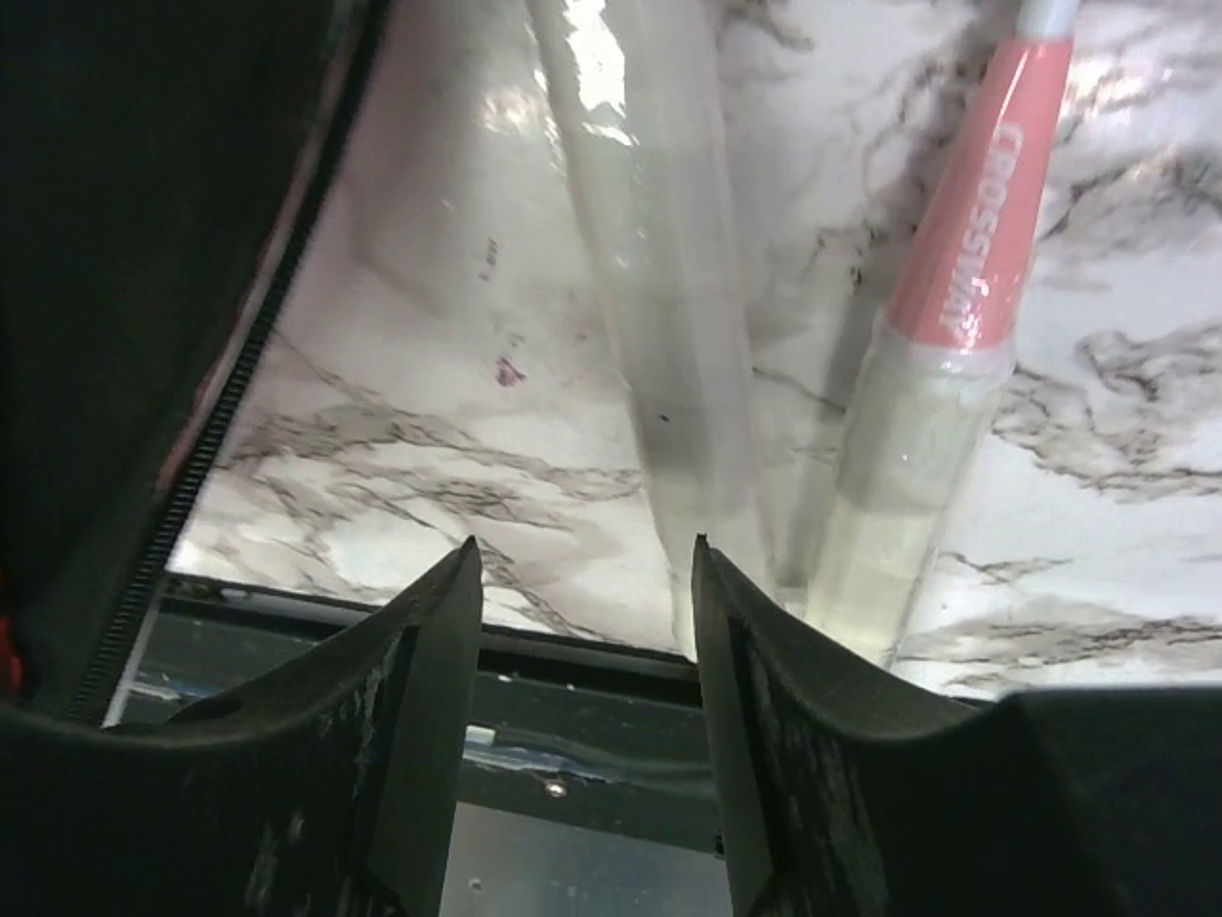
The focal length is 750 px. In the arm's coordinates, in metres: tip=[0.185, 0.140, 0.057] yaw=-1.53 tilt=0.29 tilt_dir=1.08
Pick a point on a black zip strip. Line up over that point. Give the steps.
Black zip strip: pixel (104, 673)
Where the gripper would land: (636, 425)
Gap right in the picture: about -0.075 m
Gap up in the picture: about -0.001 m
Picture right, in the arm's axes = (cos(yaw), sin(yaw)) = (cos(-1.53), sin(-1.53)) = (0.041, -0.999)
Picture up, in the arm's axes = (-sin(yaw), cos(yaw)) = (0.999, 0.041)
Move = gap right * picture right + gap up * picture up = -0.075 * (0.041, -0.999) + (-0.001) * (0.999, 0.041) = (-0.004, 0.075) m
Target = tip + move = (0.185, 0.140) + (-0.004, 0.075) = (0.181, 0.215) m
Length of the move = sqrt((-0.004)^2 + 0.075^2) = 0.075 m
Lined up already (within 0.02 m)? 0.075 >= 0.02, so no
